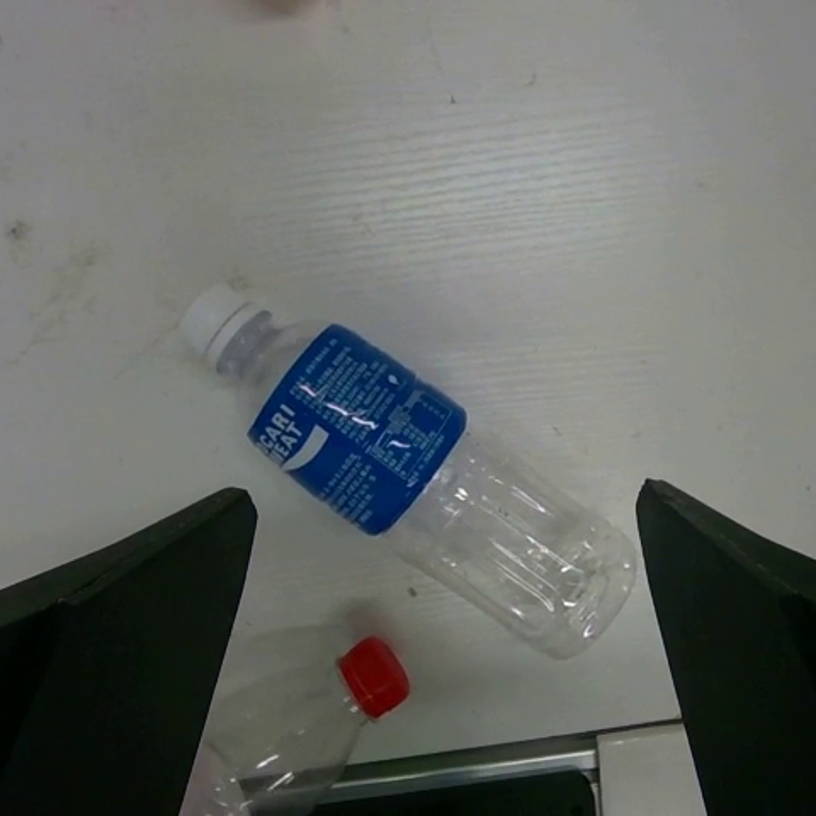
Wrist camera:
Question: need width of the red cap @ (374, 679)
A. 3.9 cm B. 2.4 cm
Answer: B.

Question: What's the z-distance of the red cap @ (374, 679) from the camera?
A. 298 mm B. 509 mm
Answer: A.

